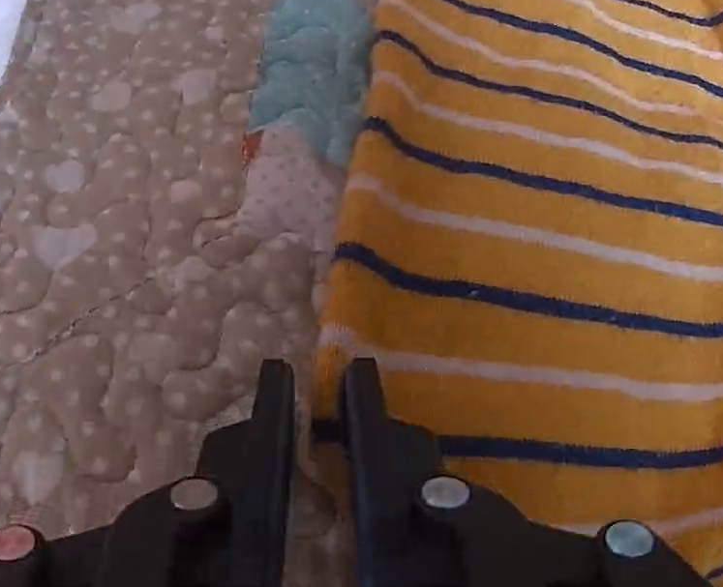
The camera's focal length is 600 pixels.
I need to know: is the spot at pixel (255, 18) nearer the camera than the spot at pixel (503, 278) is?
Nope.
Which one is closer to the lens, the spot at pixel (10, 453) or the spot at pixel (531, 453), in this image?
The spot at pixel (10, 453).
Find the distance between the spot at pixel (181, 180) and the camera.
0.159 m.
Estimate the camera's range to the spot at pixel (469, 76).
0.189 m.
